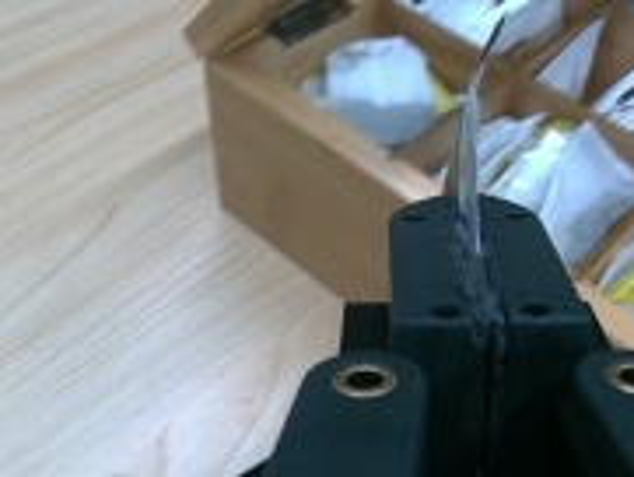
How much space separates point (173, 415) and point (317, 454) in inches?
8.12

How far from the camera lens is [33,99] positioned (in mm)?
373

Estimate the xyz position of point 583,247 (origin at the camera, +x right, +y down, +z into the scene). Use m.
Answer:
(0.090, 0.003, 0.249)

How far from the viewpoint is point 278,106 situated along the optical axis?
26.0 cm

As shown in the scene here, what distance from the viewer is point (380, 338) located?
10.0 cm

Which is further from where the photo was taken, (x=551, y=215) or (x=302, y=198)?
(x=302, y=198)

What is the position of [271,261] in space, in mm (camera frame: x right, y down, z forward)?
(-17, 9, 309)

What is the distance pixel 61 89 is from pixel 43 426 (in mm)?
178

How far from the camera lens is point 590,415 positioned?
0.072m

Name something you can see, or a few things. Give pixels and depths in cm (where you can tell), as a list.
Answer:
- box (313,191): 26.9 cm
- sachet (471,152)

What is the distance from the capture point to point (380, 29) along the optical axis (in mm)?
310

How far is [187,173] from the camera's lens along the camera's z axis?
1.122 feet

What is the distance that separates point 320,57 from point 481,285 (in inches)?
8.46

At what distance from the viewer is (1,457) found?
0.837ft

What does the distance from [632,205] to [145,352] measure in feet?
0.588

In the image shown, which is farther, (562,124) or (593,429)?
(562,124)

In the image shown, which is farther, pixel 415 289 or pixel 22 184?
pixel 22 184

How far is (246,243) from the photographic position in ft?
1.036
